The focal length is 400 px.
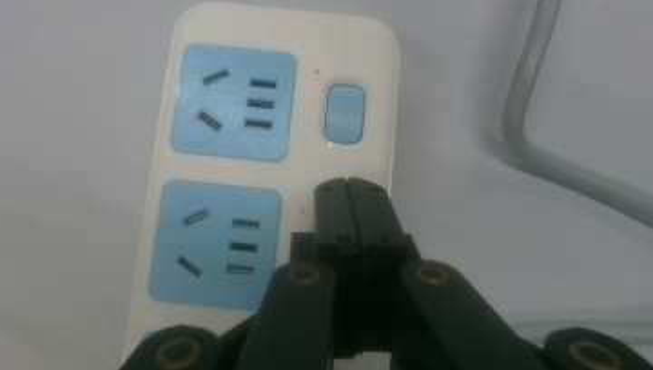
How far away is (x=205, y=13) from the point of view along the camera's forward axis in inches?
4.73

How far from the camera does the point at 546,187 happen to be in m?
0.147

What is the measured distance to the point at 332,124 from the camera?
0.384 ft

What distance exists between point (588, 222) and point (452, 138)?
58 millimetres

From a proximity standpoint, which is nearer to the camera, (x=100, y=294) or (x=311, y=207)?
(x=311, y=207)

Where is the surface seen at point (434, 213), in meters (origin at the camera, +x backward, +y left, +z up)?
(-0.144, -0.039, -0.010)

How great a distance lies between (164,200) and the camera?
11.0 centimetres

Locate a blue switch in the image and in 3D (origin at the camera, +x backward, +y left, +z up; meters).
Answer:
[345,115], at (-0.118, -0.006, 0.021)

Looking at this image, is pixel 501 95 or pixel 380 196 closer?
pixel 380 196

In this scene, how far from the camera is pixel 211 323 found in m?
0.107

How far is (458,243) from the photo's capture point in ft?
0.468

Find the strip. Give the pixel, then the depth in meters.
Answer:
[280, 158], 0.114 meters

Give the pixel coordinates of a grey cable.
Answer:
(548, 164)

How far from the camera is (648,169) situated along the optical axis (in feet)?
0.492

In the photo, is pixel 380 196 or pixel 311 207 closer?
pixel 380 196

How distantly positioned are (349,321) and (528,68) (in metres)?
0.122

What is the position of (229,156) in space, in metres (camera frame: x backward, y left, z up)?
(-0.113, 0.028, 0.008)

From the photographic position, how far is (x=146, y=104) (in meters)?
0.143

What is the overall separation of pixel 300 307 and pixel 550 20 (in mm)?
153

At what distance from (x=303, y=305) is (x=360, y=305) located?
0.019 metres
